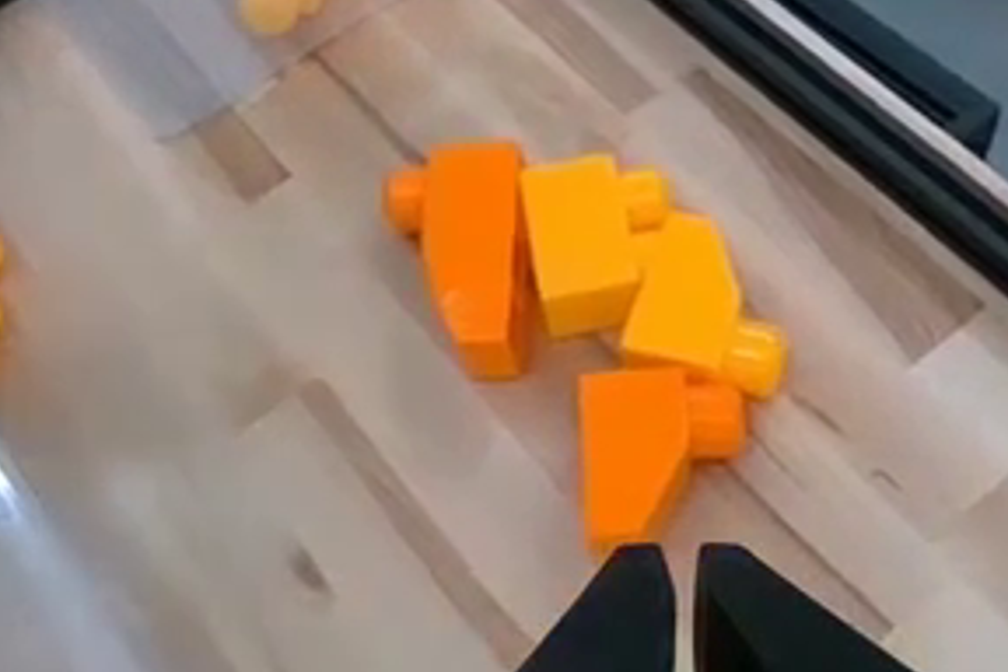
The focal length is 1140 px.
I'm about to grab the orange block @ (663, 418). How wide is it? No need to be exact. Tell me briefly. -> Around 2 inches across.
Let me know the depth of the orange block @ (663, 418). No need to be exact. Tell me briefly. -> Somewhere near 16 inches.
